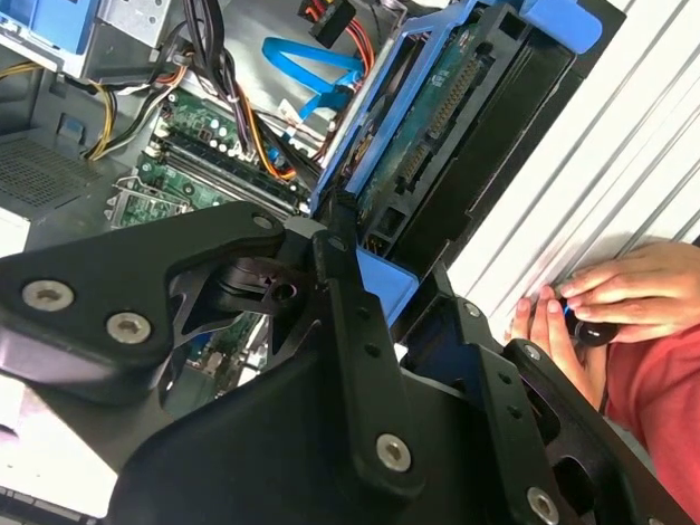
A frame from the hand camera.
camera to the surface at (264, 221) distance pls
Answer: roughly 11.1 cm
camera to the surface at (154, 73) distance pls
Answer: roughly 32.6 cm
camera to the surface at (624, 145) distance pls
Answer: roughly 42.8 cm
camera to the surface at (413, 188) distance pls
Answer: roughly 12.6 cm
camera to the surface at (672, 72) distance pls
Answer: roughly 40.0 cm
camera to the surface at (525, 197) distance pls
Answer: roughly 45.1 cm
